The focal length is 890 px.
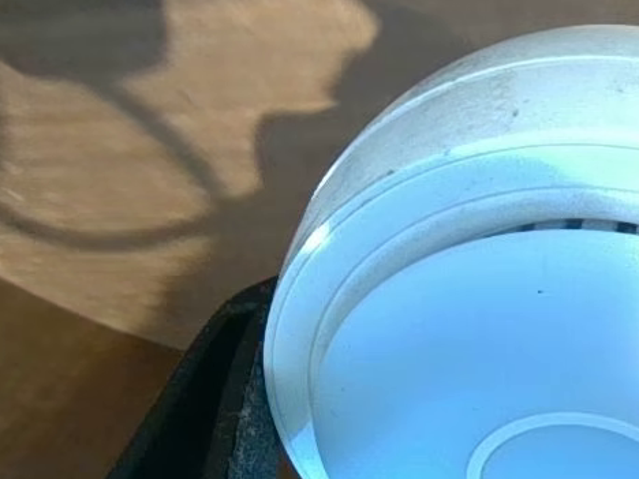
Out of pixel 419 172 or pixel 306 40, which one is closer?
pixel 419 172

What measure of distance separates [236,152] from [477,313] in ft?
0.58

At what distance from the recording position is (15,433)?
252 millimetres

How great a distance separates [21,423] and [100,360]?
0.03 meters

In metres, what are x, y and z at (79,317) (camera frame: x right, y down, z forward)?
(-0.072, 0.025, 0.296)

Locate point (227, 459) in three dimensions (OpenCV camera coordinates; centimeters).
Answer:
(-0.9, 2.3, 9.4)

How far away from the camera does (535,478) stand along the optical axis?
0.10 m

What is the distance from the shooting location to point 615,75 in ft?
0.29

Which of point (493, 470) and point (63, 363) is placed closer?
point (493, 470)

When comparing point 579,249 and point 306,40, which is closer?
point 579,249

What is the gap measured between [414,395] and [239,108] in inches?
6.55

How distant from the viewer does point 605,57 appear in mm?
92

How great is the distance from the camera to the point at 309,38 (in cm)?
24.0

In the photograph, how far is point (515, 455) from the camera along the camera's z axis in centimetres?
9.7

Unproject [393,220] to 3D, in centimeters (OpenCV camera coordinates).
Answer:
(0.8, -0.2, 9.2)

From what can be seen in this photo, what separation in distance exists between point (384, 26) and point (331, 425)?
0.492 ft

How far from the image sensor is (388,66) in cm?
23.9

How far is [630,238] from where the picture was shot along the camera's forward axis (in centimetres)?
8.0

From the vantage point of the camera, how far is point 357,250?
95mm

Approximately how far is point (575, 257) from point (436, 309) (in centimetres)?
1.6

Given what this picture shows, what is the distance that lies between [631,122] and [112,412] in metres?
0.21
